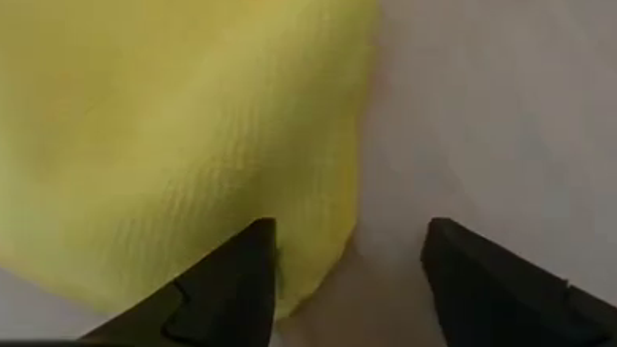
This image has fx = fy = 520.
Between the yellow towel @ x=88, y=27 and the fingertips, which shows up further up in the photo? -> the yellow towel @ x=88, y=27
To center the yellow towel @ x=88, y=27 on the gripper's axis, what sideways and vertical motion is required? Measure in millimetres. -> 67 left and 43 up
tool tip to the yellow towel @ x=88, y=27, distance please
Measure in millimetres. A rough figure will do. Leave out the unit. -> 86
